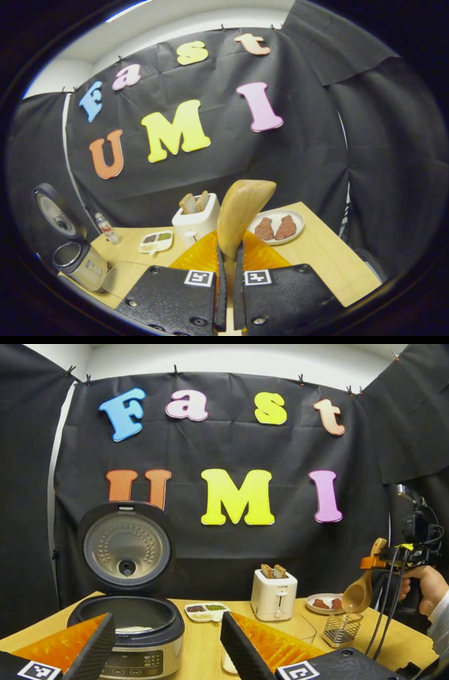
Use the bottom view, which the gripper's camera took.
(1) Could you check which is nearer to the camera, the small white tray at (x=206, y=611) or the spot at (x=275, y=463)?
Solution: the small white tray at (x=206, y=611)
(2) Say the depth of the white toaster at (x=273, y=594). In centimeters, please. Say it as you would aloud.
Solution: sixty-nine centimetres
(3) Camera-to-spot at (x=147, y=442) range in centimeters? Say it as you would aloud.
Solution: one hundred seven centimetres
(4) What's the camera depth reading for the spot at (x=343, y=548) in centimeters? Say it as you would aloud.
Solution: one hundred ten centimetres
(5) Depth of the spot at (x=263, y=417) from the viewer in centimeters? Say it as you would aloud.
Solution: one hundred sixteen centimetres
